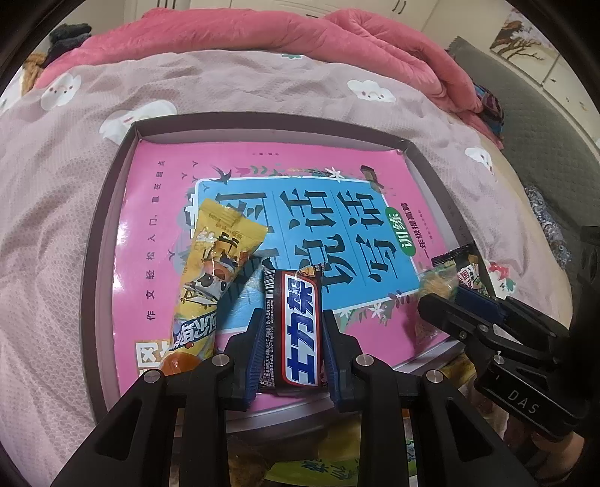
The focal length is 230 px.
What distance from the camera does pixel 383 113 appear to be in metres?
0.28

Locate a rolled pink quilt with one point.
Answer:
(262, 33)

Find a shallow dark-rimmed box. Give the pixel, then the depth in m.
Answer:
(262,122), 0.185 m

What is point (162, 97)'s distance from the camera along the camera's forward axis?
19.1 cm

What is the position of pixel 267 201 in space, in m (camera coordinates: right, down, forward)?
(-0.020, -0.041, 0.169)

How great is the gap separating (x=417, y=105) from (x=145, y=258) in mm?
503

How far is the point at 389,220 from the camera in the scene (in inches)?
7.70

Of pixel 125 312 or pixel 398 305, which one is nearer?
pixel 125 312

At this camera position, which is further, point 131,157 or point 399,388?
point 131,157

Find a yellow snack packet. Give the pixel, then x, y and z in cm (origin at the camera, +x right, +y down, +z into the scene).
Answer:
(213, 270), at (-3.8, 0.6, 10.2)

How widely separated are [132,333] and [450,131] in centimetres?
61.6

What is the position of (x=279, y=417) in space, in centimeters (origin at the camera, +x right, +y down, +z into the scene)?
(-0.8, 8.3, 9.9)

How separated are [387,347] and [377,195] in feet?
0.46

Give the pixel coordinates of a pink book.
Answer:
(164, 195)

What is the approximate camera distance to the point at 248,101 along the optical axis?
227 millimetres

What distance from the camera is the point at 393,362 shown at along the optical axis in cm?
13.7

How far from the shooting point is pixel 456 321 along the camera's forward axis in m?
0.11

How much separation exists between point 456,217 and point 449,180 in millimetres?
82

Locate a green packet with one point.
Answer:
[319,468]

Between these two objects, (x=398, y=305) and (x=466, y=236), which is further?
(x=466, y=236)

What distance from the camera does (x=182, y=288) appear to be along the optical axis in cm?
9.9

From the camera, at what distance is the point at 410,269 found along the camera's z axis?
0.580 ft

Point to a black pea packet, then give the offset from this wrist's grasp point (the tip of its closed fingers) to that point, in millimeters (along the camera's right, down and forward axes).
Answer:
[465,266], offset (150, -26, 33)
